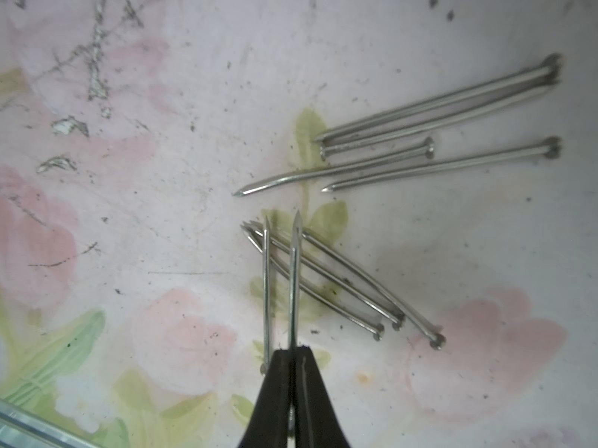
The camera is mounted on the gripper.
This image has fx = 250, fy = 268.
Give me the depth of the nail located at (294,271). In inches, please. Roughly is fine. 4 in.
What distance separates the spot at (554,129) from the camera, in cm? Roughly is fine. 8 cm.
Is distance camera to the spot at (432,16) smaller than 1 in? No.
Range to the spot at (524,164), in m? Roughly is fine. 0.09 m.
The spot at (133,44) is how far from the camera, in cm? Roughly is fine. 9 cm.
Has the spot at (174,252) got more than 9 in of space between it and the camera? No.
